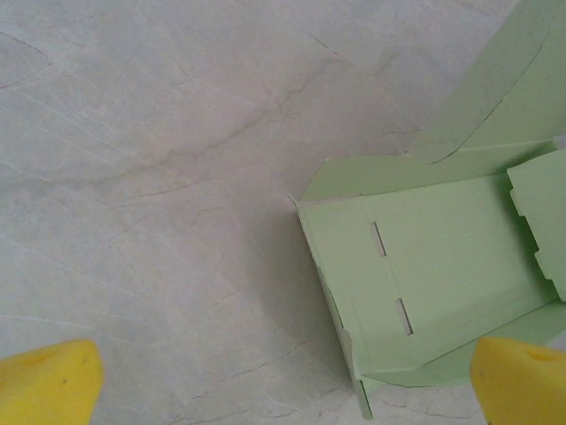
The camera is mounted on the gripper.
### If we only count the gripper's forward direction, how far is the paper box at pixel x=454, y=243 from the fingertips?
0.140 metres

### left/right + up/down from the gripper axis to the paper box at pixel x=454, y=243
0.111 metres right / 0.047 metres down

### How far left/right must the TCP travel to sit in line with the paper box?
0.111 metres right

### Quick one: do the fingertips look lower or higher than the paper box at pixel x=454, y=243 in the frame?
lower

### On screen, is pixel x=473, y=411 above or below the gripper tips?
below

